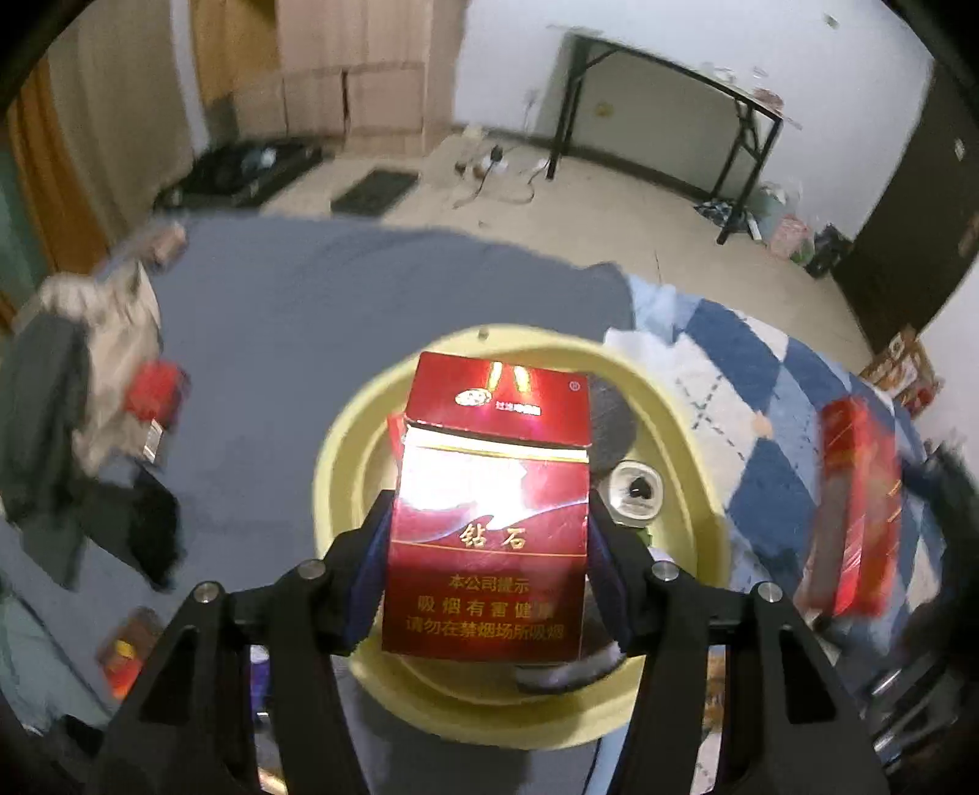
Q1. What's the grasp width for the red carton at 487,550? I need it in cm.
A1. 5.0 centimeters

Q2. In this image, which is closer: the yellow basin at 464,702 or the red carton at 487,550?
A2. The red carton

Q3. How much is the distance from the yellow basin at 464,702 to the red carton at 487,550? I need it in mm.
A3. 149 millimeters

